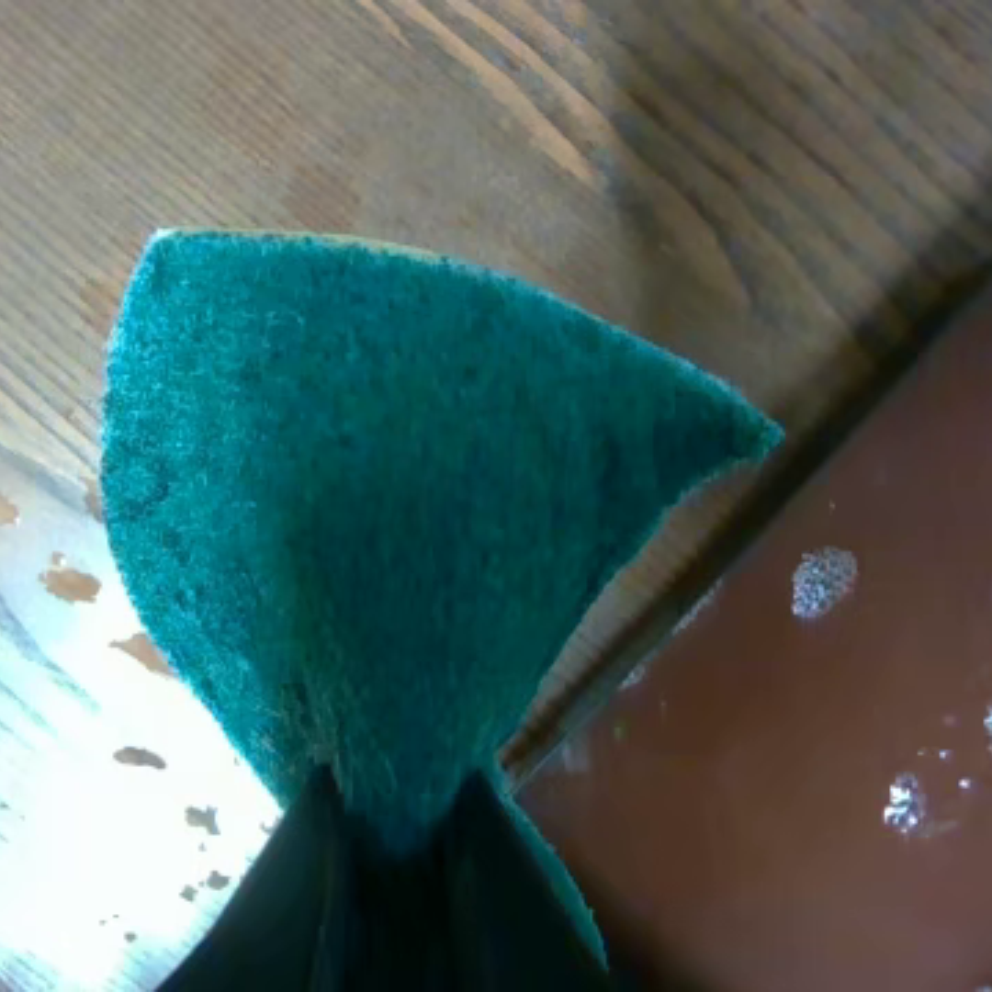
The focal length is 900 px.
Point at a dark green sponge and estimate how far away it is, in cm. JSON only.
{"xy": [409, 450], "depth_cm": 9.0}
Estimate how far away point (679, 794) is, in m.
0.299
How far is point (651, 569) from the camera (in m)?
0.294
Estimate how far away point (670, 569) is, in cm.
29.2
